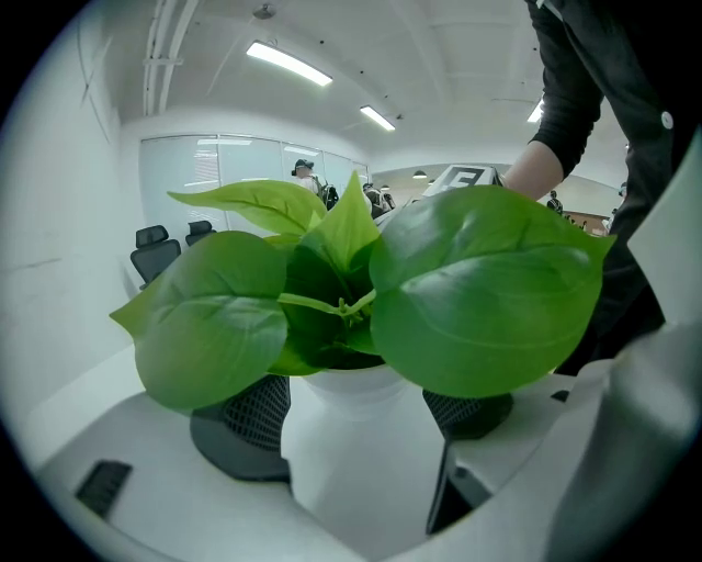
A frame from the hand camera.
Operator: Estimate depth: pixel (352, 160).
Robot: 387 centimetres from the camera.
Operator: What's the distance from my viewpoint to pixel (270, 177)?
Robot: Depth: 233 centimetres.
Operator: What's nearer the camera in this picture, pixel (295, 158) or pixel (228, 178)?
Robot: I'd say pixel (228, 178).
